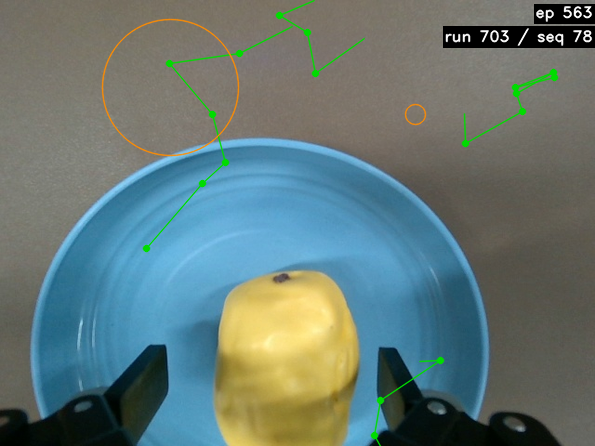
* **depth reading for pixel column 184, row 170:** 5.9 inches
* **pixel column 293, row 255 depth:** 6.7 inches
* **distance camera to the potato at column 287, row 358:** 5.2 inches
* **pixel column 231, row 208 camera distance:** 6.5 inches
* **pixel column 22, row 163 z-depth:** 6.7 inches
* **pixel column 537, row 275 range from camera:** 7.0 inches
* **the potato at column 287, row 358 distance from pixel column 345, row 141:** 3.9 inches
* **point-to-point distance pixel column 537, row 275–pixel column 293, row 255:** 4.8 inches
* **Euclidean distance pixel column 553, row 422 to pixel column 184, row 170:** 8.8 inches
